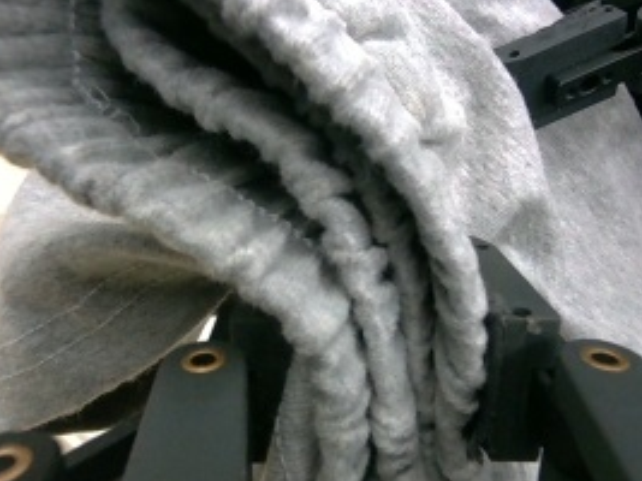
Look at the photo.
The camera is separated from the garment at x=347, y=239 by 7.3 cm.
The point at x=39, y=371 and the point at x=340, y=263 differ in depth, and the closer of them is the point at x=340, y=263.
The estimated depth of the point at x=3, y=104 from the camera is 6.8 cm.
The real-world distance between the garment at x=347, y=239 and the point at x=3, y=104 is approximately 4.8 cm.
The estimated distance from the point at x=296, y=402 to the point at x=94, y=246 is 4.0 cm.
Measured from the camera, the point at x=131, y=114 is 7.5 cm away.
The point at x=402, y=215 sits 7.5 cm from the camera.
